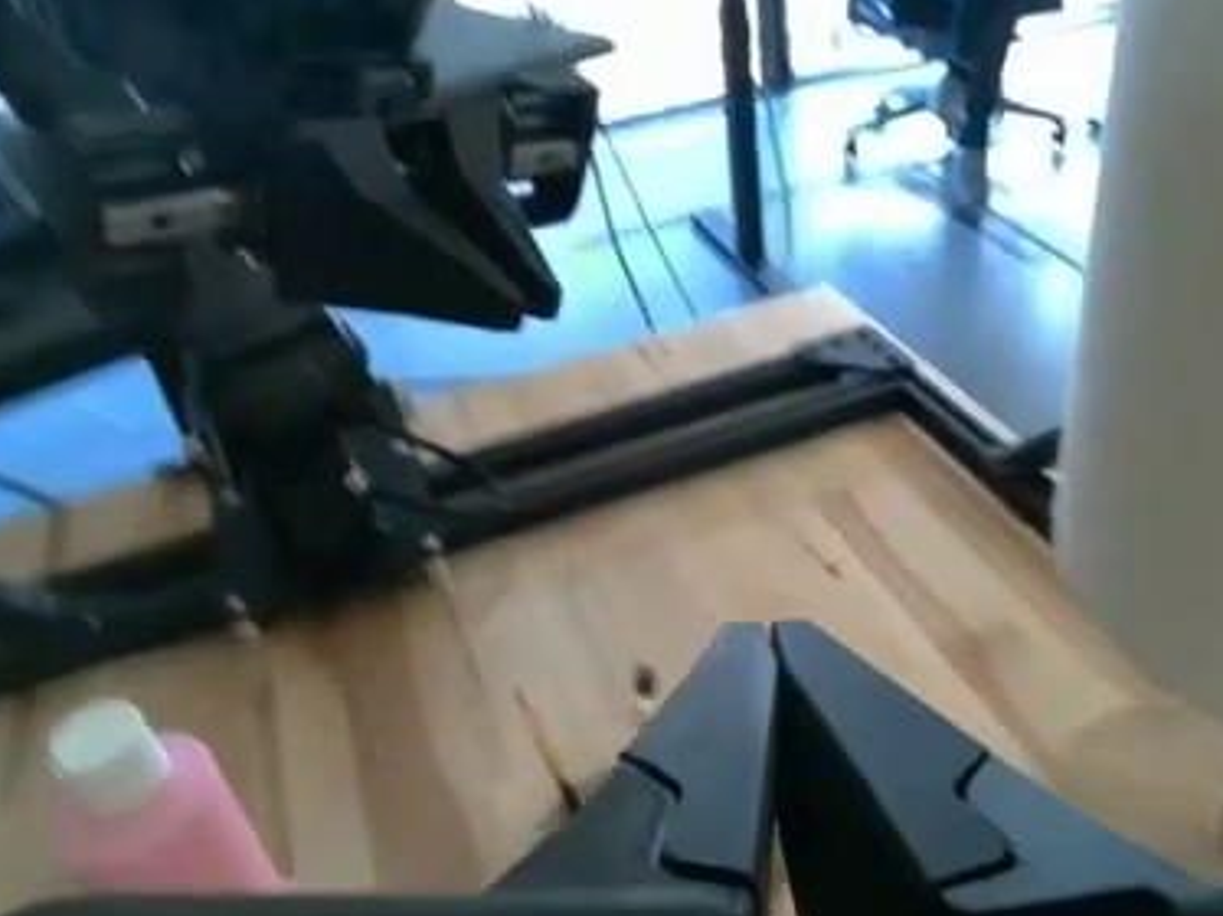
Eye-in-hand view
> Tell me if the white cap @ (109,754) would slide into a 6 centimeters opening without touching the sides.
Yes.
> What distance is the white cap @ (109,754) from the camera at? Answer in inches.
12 inches.
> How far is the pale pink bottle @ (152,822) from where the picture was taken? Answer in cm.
31 centimeters.
